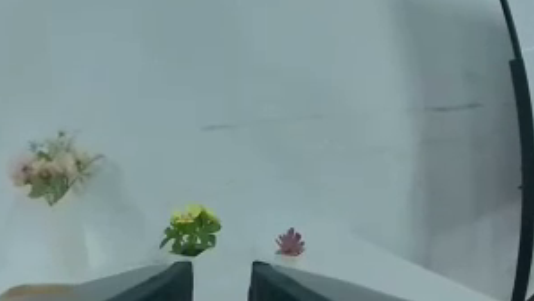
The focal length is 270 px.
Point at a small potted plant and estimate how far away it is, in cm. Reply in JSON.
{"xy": [194, 228], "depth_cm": 47.6}
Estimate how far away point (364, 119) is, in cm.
71.6
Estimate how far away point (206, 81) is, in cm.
66.1
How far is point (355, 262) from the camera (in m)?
0.507
